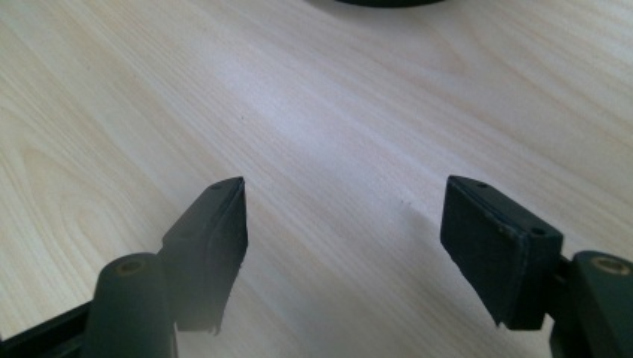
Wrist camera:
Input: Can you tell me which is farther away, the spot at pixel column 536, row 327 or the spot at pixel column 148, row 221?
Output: the spot at pixel column 148, row 221
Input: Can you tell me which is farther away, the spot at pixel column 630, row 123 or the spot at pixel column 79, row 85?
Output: the spot at pixel column 79, row 85
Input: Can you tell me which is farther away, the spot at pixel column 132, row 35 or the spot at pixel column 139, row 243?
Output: the spot at pixel column 132, row 35
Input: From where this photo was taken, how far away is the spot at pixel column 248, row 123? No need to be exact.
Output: 153 mm
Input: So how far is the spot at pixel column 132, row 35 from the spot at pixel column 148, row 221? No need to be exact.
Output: 105 mm
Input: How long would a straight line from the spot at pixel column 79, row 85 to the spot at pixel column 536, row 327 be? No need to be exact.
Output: 221 mm
